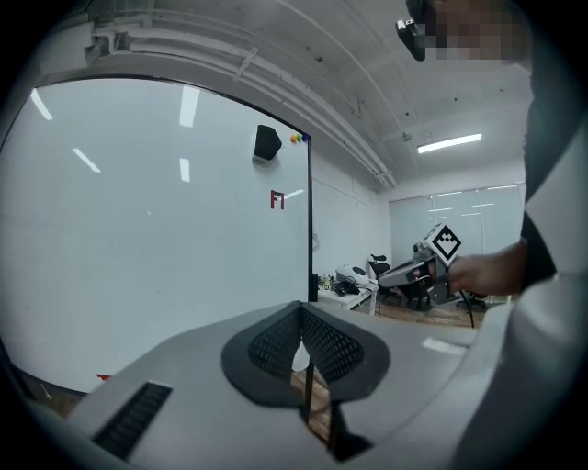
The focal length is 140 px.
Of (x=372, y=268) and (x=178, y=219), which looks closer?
(x=178, y=219)

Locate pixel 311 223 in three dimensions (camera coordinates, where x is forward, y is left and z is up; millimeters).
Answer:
(509, -59, 40)

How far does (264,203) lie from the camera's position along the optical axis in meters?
0.39

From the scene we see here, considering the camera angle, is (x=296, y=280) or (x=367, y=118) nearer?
(x=296, y=280)

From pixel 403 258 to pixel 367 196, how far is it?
5.684ft

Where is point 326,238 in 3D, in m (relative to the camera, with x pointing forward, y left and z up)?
(1.939, -0.435, -0.056)

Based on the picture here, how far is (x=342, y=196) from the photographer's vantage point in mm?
2283

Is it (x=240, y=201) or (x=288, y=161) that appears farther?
(x=288, y=161)

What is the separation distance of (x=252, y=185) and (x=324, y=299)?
1394 millimetres

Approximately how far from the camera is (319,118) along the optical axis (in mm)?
1369

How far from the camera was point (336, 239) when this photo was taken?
208.6 centimetres

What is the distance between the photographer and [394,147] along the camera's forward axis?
238.9 cm

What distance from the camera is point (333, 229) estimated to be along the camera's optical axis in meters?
2.06

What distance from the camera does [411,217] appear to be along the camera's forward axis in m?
2.74

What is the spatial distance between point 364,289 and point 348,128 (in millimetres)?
2016

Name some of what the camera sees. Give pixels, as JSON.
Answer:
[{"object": "board", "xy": [139, 230]}]

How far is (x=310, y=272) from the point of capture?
0.49 meters

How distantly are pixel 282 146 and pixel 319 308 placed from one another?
19.85 inches
